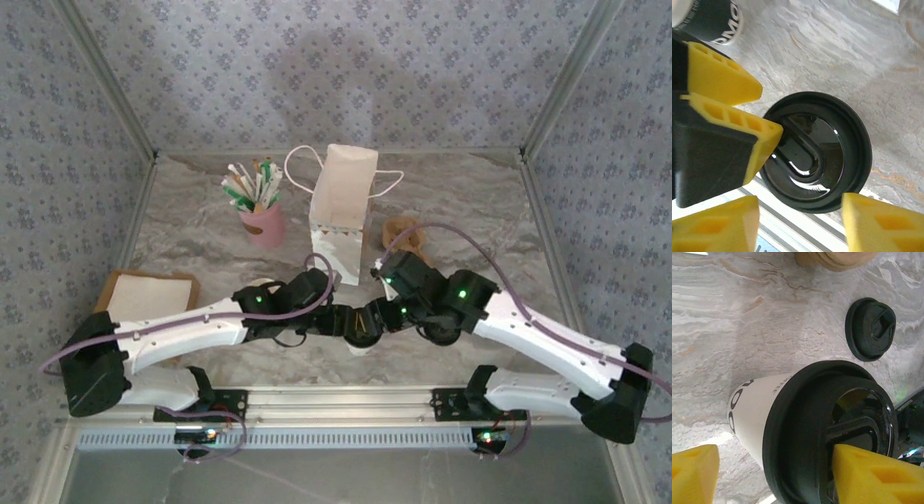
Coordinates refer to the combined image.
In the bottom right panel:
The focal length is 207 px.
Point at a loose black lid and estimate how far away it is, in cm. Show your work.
Pixel: (871, 328)
Edge pixels: (870, 297), (870, 360)
Size in the image = 360 − 297 = 63 px
Physical size ≈ 8.8 cm
Distance from the camera = focal length × physical size / size in the image = 207 × 8.8 / 63 = 28.9 cm
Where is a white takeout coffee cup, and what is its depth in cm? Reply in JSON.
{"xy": [752, 415], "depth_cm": 13.1}
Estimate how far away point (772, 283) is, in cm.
21.6
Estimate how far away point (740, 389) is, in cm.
18.3
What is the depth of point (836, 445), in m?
0.088
